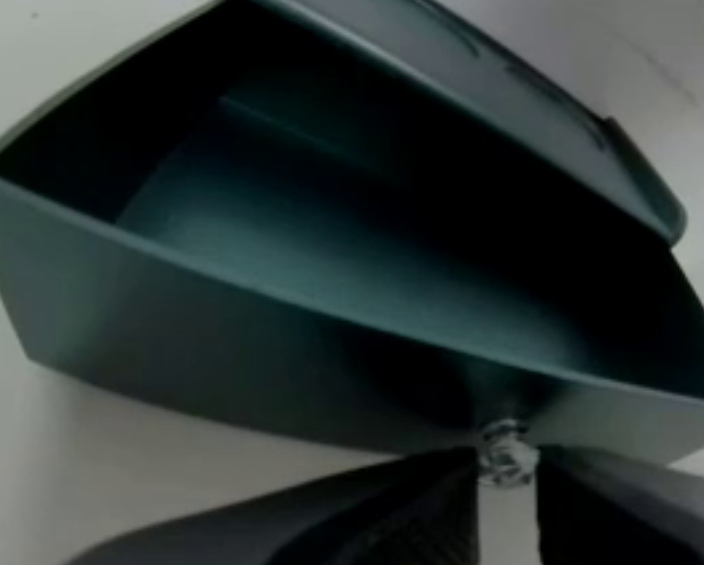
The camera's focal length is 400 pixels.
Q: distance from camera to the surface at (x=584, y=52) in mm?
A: 224 millimetres
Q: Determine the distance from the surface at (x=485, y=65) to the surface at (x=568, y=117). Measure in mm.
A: 68 millimetres
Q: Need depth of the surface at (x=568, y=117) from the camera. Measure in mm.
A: 216 millimetres
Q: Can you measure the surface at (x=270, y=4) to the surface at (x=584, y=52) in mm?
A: 221 millimetres
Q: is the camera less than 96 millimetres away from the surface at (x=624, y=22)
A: Nope
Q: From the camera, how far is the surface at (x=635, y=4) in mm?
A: 190 millimetres
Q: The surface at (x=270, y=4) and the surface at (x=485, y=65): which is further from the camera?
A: The surface at (x=485, y=65)
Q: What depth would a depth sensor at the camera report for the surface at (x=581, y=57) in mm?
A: 227 millimetres
